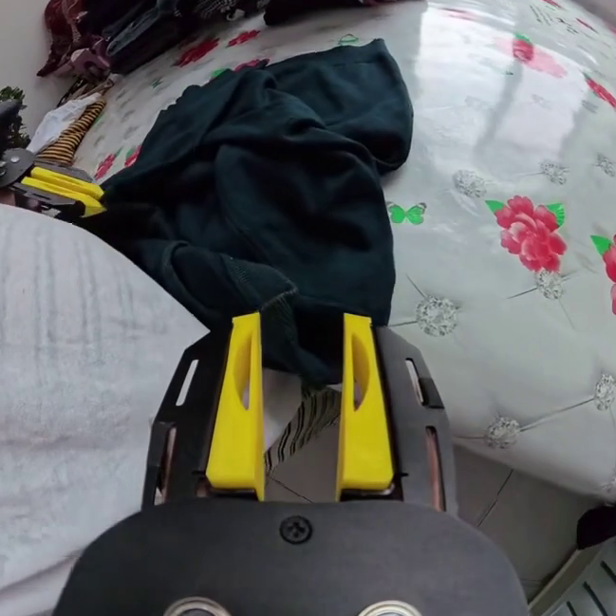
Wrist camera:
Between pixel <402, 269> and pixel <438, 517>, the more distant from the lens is pixel <402, 269>.
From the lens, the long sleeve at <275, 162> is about 24.3 centimetres away.
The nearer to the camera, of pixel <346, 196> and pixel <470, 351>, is pixel <470, 351>.
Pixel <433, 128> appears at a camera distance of 25.8 centimetres.
